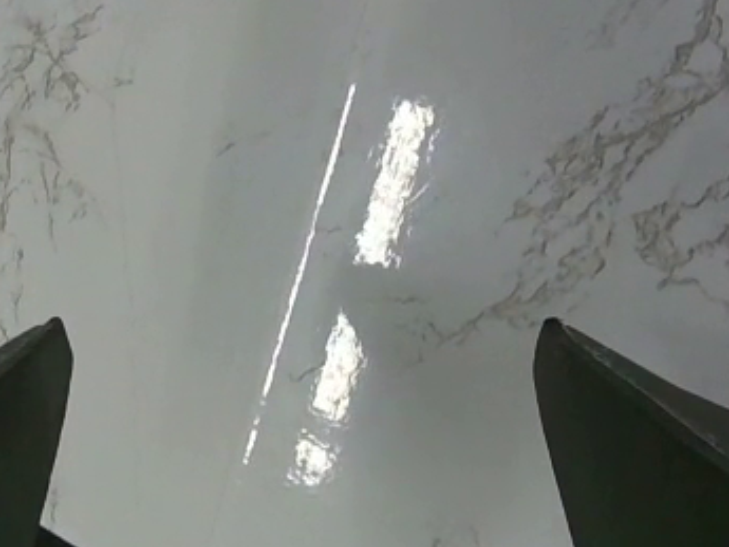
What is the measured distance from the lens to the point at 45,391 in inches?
5.27

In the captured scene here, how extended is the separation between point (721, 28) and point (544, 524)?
11.4cm

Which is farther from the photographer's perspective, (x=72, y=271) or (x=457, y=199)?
(x=72, y=271)

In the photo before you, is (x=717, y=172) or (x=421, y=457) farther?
(x=421, y=457)

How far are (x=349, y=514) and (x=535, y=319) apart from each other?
0.068 meters

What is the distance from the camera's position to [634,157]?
179 mm

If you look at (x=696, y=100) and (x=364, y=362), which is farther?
(x=364, y=362)

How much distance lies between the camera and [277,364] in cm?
21.2

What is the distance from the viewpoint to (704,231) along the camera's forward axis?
0.575 feet

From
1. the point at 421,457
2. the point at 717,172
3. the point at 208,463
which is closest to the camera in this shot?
the point at 717,172

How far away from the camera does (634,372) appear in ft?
0.397

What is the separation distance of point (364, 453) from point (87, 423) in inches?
3.32

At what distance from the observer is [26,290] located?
9.39 inches

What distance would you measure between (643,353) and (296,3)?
11.6 centimetres

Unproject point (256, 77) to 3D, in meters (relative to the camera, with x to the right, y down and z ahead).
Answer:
(-0.028, -0.050, 0.207)

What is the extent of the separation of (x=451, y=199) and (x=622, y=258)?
0.040m

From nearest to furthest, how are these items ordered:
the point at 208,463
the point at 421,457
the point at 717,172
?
the point at 717,172, the point at 421,457, the point at 208,463

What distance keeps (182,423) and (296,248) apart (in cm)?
5.9

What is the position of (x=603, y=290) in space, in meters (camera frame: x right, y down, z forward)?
(0.052, 0.003, 0.183)

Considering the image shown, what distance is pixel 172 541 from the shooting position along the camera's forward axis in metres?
0.227

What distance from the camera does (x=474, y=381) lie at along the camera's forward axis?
0.639 feet

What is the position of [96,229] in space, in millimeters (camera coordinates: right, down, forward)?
(-76, -13, 228)

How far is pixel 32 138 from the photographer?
23.3 centimetres
